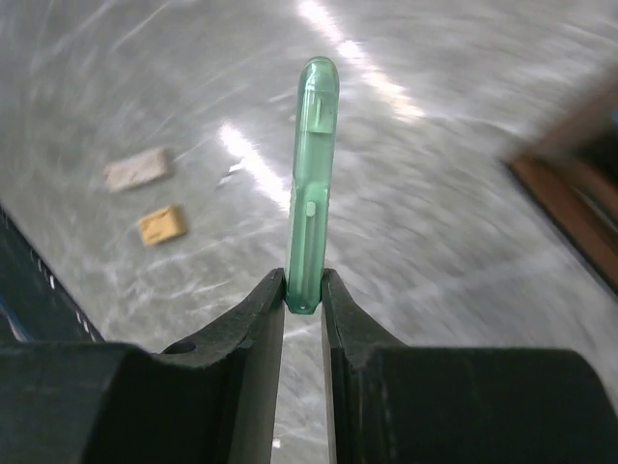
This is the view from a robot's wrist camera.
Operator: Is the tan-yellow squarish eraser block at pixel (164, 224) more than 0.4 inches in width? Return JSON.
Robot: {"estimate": true}
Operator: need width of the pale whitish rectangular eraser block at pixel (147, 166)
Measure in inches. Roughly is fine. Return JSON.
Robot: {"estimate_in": 1}
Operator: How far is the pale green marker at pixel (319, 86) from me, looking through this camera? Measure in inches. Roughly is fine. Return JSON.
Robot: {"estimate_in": 5}
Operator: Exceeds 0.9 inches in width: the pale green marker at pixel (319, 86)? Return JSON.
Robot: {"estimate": false}
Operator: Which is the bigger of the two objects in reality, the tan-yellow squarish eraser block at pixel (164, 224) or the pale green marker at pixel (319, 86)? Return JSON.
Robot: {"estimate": "pale green marker"}
